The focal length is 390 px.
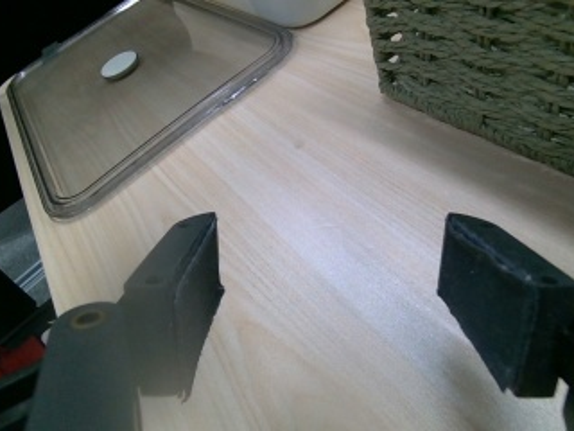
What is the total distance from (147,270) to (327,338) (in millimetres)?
83

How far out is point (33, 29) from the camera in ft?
3.422

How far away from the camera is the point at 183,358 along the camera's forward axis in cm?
7.6

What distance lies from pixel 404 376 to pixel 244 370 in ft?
0.189

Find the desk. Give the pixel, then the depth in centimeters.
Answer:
[338, 207], 17.4 centimeters

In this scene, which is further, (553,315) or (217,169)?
(217,169)

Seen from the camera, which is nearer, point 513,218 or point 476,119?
point 513,218

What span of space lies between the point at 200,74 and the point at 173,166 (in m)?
0.092

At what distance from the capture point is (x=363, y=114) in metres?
0.205

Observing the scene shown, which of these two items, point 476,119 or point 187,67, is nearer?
point 476,119

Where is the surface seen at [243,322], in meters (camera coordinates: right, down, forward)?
(-0.018, 0.043, 0.157)

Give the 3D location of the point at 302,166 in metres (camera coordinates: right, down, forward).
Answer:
(0.008, -0.025, 0.198)

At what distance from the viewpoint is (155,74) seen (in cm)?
31.7

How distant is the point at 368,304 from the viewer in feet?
0.468

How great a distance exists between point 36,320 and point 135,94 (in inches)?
11.36

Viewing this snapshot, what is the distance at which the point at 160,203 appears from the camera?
0.722 feet

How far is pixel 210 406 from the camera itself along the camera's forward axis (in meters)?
0.142

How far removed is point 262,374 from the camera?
0.142 metres
